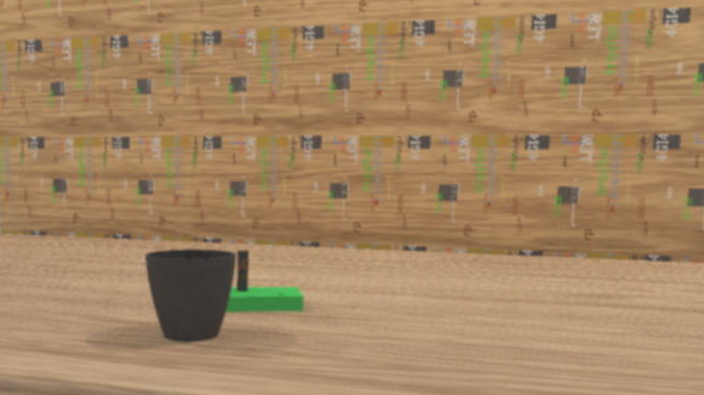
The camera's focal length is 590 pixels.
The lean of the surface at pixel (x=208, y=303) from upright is 13 deg.
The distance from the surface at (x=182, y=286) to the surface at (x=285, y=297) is 4.7 inches.
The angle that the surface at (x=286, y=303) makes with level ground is 89 deg.
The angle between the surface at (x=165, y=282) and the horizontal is 81 deg.
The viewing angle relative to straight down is 89 deg.
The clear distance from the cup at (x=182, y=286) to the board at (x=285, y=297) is 1.9 inches.
